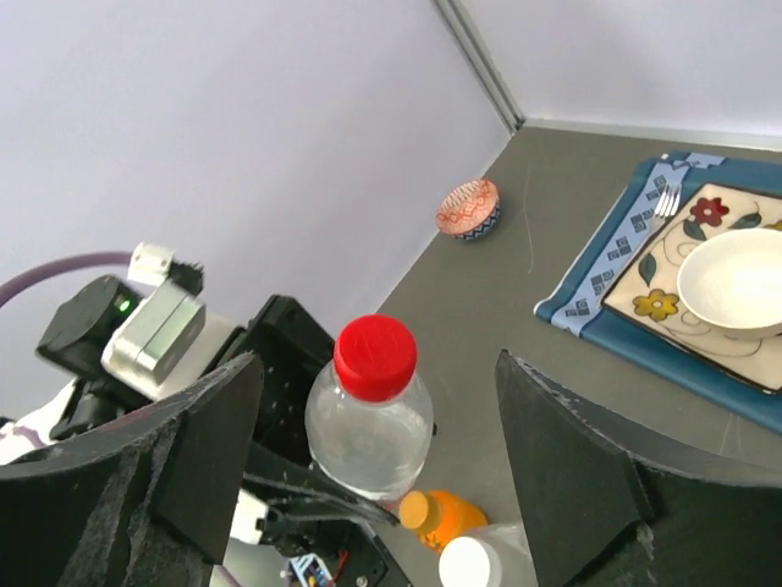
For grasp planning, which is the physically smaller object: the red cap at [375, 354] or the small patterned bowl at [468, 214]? the red cap
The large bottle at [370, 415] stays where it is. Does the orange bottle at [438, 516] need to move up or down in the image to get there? up
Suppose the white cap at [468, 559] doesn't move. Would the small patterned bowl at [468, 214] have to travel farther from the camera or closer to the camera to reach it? closer
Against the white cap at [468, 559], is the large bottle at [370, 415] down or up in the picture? up
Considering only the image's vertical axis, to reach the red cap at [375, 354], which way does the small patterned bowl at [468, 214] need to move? down
